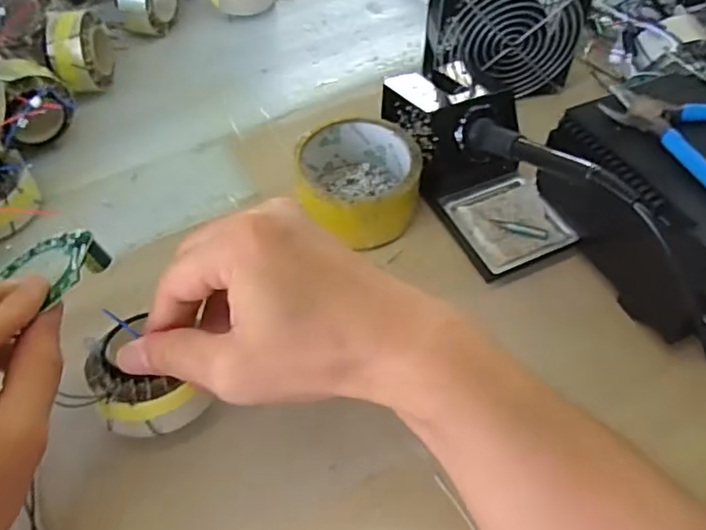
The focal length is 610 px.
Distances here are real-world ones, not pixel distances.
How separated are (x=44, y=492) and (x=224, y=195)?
0.715ft

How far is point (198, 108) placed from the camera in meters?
0.520

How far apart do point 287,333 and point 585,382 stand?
0.216 m

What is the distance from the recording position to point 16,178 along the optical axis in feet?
1.402

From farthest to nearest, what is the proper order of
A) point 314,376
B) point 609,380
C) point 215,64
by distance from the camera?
point 215,64, point 609,380, point 314,376

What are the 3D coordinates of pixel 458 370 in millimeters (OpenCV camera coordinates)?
(44, 43, 252)

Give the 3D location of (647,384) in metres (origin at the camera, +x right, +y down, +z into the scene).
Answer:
(0.176, 0.071, 0.360)

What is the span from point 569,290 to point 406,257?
0.111 m

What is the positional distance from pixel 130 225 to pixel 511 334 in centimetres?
27.2

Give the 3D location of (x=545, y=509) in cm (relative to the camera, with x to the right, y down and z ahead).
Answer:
(7.7, 9.8, 24.7)

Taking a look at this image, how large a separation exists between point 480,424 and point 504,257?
16.2cm

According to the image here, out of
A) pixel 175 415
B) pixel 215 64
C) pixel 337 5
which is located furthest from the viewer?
pixel 337 5

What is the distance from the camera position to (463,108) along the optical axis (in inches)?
15.52

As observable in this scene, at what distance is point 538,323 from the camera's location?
1.277 feet

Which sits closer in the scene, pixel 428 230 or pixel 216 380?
pixel 216 380

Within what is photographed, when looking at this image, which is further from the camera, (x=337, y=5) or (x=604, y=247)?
(x=337, y=5)

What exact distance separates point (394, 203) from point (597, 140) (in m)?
0.133

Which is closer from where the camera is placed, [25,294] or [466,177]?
[25,294]

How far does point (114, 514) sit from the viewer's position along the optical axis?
0.331m

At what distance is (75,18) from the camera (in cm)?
48.8

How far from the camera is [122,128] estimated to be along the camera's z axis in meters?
0.510

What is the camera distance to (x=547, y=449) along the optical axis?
0.248 metres

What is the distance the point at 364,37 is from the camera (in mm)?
581
